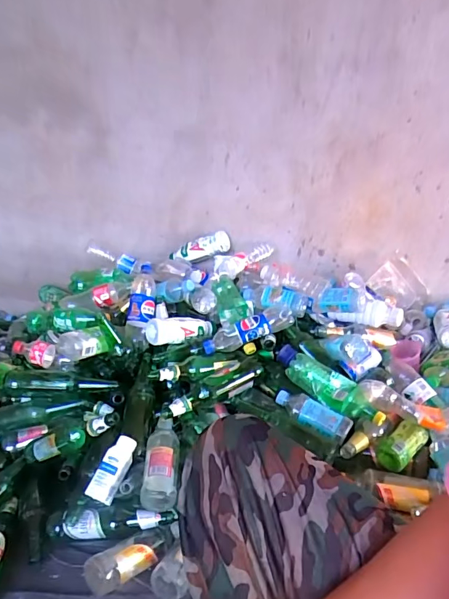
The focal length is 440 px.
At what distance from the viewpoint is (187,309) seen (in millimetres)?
1278

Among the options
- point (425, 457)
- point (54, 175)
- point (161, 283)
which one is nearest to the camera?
point (425, 457)

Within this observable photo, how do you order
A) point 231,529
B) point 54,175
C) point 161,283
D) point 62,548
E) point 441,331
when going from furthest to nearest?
point 54,175 > point 161,283 > point 441,331 > point 62,548 > point 231,529

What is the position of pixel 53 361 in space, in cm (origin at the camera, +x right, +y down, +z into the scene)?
(-42.3, 15.6, 107.3)

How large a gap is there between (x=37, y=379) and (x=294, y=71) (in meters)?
1.002

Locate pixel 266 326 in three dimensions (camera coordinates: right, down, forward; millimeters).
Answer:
(102, 70, 1059)

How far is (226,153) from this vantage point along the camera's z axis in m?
1.306

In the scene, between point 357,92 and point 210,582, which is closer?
point 210,582

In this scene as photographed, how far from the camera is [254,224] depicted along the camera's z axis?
1.358 metres

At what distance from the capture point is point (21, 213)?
1449 millimetres

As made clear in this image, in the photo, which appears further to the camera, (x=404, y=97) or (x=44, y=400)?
(x=404, y=97)

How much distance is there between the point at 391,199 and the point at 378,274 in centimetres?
20.9

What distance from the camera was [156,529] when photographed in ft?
2.731

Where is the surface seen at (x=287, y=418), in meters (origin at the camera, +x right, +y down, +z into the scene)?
(0.141, 0.266, 0.949)

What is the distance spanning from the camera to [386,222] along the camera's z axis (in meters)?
1.301

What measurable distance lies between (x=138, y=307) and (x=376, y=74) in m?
0.855

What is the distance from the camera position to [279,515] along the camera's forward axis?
414 mm

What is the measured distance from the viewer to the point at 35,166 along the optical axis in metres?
1.372

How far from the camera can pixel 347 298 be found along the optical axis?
112.0 cm

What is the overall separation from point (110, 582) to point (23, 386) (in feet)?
1.612

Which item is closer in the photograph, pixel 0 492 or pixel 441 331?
pixel 0 492

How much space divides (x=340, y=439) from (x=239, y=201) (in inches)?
29.83

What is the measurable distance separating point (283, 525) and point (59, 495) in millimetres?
695
